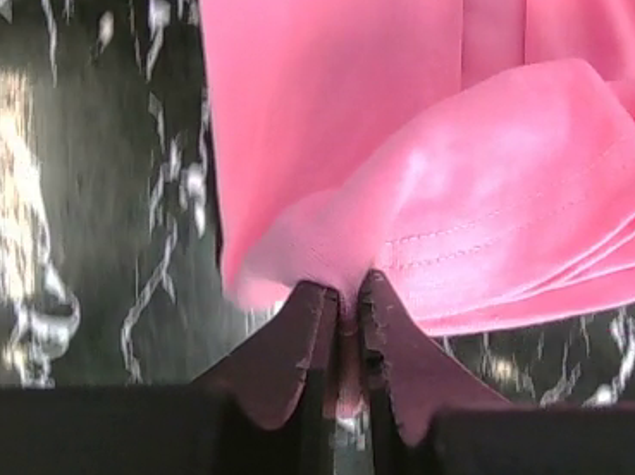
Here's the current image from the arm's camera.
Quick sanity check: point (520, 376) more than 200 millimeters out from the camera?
yes
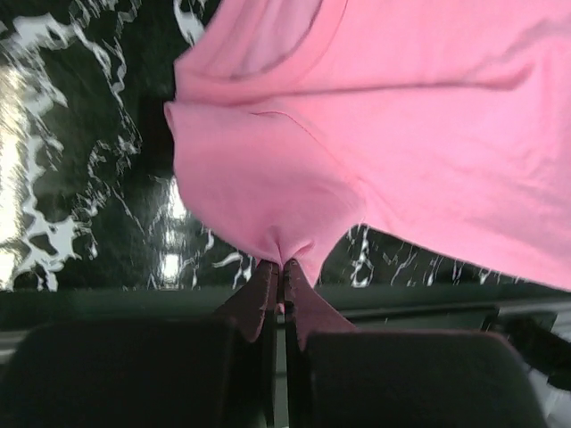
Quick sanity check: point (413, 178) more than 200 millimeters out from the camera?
yes
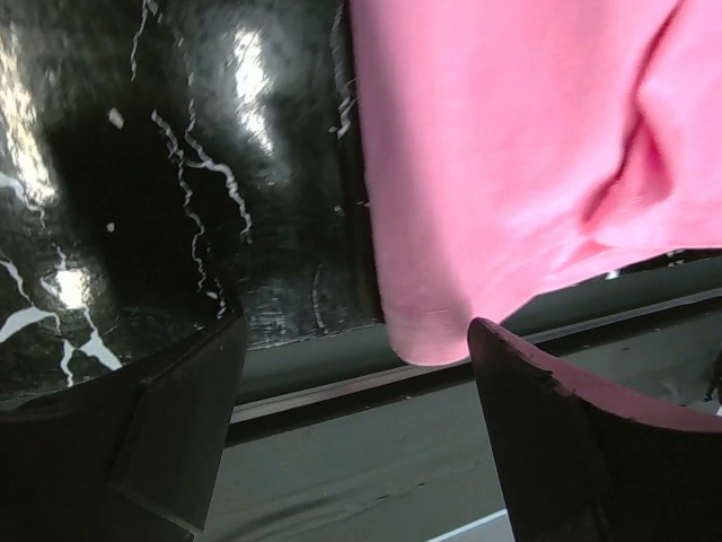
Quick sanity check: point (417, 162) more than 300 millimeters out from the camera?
no
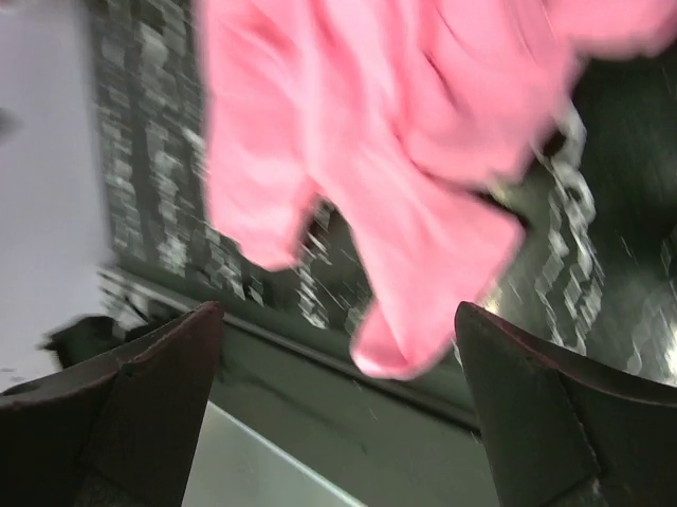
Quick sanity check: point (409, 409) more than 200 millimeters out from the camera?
yes
